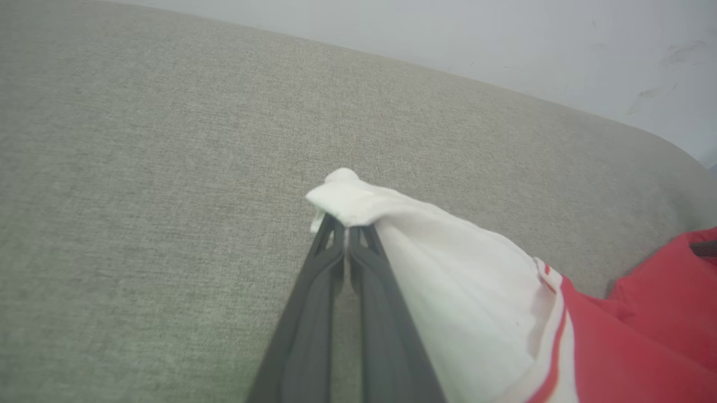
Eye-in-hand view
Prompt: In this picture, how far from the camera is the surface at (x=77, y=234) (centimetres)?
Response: 12.2 centimetres from the camera.

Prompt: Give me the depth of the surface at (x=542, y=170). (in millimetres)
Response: The depth is 247 millimetres.

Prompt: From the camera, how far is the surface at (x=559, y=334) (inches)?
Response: Somewhere near 5.5 inches.

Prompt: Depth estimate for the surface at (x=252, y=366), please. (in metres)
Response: About 0.108 metres from the camera.

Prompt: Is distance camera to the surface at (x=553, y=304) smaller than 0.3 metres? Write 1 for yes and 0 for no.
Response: 1

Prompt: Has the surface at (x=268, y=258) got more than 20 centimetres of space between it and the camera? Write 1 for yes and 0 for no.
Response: 0

